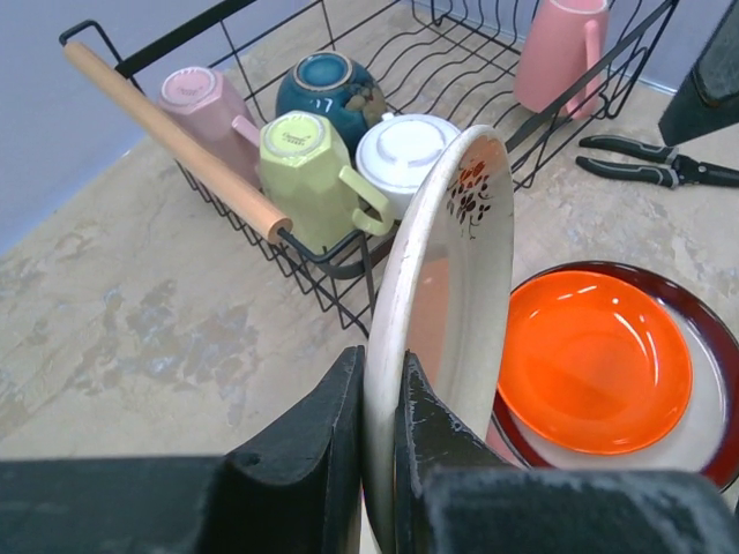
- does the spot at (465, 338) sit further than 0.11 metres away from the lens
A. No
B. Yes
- B. Yes
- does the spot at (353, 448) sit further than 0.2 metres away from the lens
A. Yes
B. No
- B. No
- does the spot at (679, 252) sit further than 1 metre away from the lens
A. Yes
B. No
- B. No
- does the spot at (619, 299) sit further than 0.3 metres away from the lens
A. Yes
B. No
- A. Yes
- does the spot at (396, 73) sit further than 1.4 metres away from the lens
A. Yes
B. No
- B. No
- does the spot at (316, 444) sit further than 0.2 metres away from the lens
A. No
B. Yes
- A. No
